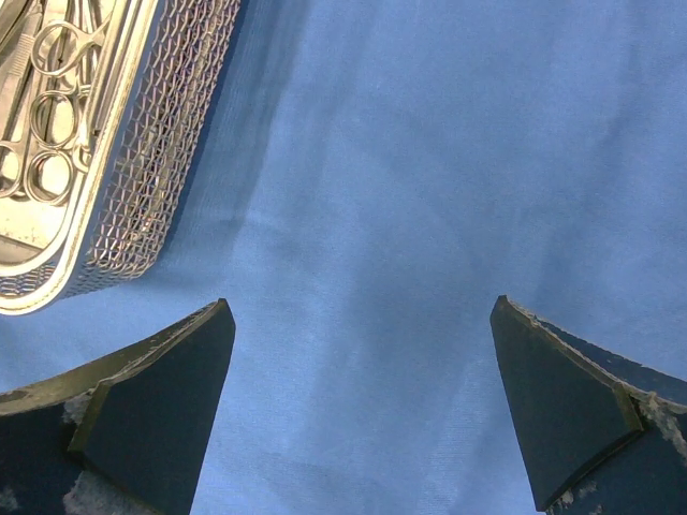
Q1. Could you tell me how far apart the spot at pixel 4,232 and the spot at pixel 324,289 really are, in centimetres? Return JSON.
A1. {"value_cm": 16.9}

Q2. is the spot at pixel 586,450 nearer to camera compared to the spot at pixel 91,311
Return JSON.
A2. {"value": true}

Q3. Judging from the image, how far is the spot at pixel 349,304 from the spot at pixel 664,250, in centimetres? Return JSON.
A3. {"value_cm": 14.0}

